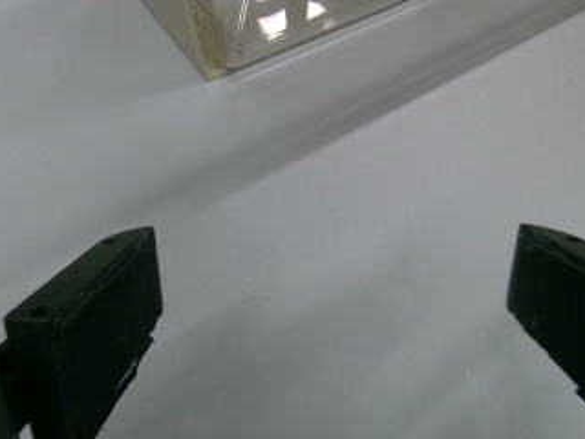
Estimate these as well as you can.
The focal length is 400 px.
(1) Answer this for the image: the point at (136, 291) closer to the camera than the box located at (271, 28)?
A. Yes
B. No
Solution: A
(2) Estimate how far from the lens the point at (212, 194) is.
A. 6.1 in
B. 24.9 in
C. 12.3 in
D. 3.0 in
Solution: A
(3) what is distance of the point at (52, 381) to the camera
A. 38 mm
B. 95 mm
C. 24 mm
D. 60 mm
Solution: D
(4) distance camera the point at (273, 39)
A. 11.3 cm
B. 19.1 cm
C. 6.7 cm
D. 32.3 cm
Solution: B
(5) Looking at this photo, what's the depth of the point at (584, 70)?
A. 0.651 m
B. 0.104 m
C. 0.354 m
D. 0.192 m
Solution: D
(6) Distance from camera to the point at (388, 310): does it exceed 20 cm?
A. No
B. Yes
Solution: A
